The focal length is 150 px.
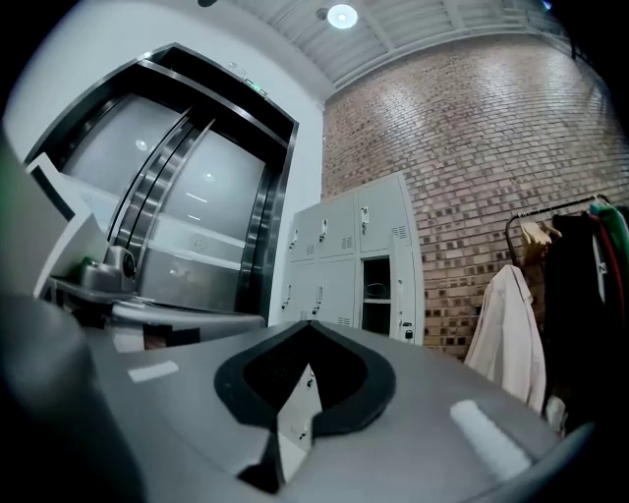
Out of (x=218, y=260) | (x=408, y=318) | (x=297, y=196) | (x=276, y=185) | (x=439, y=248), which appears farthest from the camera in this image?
(x=297, y=196)

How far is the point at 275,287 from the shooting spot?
1.057 m

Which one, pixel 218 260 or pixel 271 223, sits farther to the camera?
pixel 271 223

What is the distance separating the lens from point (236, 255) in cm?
107.4

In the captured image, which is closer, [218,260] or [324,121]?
[218,260]

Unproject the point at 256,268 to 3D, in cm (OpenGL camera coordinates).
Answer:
(-44.3, -15.4, -109.8)

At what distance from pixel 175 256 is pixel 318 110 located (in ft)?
10.949

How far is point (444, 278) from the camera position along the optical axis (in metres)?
0.747

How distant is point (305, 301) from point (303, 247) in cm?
38.3

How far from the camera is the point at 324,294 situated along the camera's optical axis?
0.839 meters

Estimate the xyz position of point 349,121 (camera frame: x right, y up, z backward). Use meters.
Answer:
(0.544, 1.934, -1.807)

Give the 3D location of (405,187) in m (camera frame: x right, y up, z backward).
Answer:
(0.485, 0.326, -0.678)

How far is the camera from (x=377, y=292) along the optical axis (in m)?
0.811

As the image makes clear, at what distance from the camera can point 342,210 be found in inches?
36.45

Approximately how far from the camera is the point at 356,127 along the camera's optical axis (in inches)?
65.62

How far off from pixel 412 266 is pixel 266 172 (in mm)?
1508

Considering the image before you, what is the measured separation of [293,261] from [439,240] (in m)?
1.051

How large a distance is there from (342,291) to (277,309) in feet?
1.774

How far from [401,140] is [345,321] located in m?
1.697

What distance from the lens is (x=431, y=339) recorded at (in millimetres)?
690

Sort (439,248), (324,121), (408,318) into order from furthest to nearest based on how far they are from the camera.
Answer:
1. (324,121)
2. (439,248)
3. (408,318)

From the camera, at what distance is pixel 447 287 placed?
0.720 m

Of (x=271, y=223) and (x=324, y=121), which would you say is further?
(x=324, y=121)
